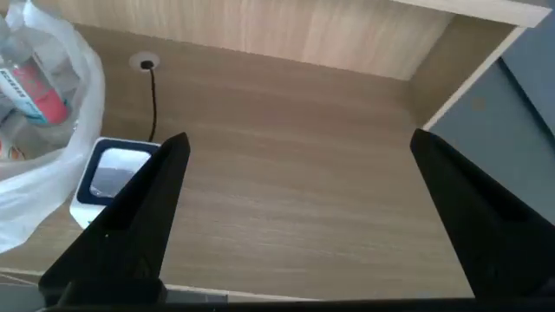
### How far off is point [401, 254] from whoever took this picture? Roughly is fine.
17 inches

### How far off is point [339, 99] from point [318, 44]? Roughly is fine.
5 inches

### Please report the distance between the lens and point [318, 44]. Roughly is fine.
23 inches

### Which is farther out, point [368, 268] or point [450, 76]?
Point [450, 76]

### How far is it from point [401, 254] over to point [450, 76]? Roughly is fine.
13 inches

